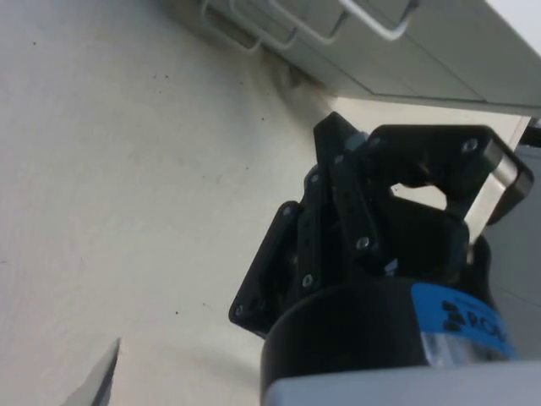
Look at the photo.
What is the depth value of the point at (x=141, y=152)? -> 55.6 cm.
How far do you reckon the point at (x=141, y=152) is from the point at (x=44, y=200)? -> 10.9 cm.
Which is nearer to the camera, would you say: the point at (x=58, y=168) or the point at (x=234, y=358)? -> The point at (x=58, y=168).
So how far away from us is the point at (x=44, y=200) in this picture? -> 53.0 cm.
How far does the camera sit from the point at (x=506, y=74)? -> 33.7 cm.
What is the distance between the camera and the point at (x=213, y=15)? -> 54.9 cm.
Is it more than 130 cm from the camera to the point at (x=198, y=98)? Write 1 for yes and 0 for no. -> 0
